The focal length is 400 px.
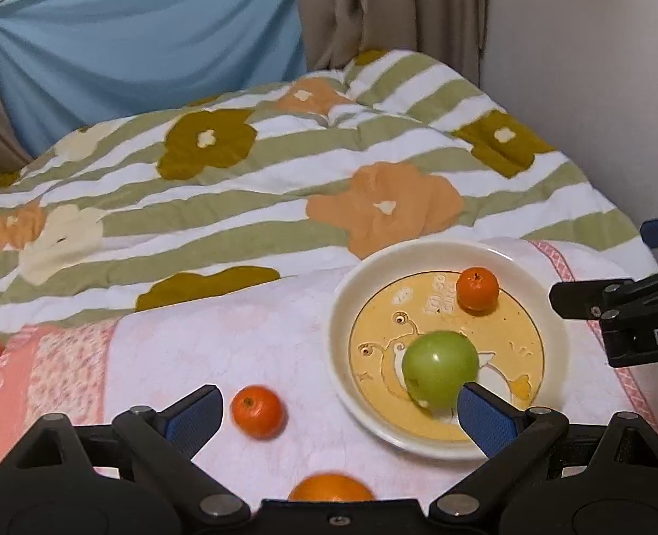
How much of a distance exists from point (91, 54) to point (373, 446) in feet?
4.870

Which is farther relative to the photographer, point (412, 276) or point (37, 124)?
point (37, 124)

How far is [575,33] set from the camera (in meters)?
0.765

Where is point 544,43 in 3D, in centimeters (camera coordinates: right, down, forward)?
(60.6, -65.8, 89.5)

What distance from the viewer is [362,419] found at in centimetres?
24.5

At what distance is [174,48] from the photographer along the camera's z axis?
3.853 feet

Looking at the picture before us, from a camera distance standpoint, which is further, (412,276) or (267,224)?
(267,224)

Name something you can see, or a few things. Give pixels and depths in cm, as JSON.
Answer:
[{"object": "larger orange", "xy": [331, 487], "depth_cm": 20.8}, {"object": "cream plate", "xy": [347, 312], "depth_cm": 32.6}, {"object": "flowered striped quilt", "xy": [240, 183], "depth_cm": 79.2}, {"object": "green apple", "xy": [436, 364], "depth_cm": 25.1}, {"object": "small orange", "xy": [478, 289], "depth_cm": 31.3}]

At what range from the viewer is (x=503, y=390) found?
27.5 cm

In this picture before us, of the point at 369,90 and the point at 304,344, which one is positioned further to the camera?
the point at 369,90

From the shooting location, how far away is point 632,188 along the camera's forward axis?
764 millimetres

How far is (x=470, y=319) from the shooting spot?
0.322 meters

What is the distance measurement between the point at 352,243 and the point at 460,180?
256mm

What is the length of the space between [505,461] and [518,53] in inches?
52.01

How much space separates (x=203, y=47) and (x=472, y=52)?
93.5 centimetres

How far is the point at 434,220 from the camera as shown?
0.682 meters

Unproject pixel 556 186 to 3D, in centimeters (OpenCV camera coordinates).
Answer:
(42.6, -16.1, 65.9)

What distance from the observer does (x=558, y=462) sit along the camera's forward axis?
0.082m
